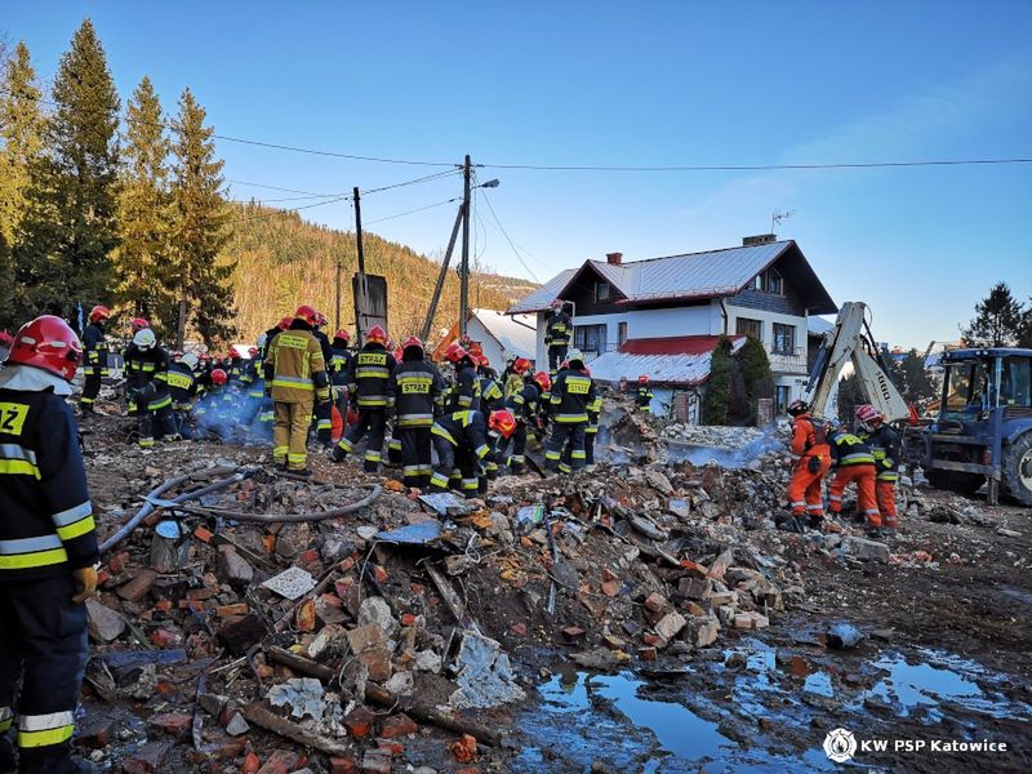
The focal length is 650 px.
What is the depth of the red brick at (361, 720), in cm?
393.2
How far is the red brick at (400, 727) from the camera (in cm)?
395.9
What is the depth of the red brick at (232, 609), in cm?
480.9
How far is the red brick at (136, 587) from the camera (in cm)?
489.8
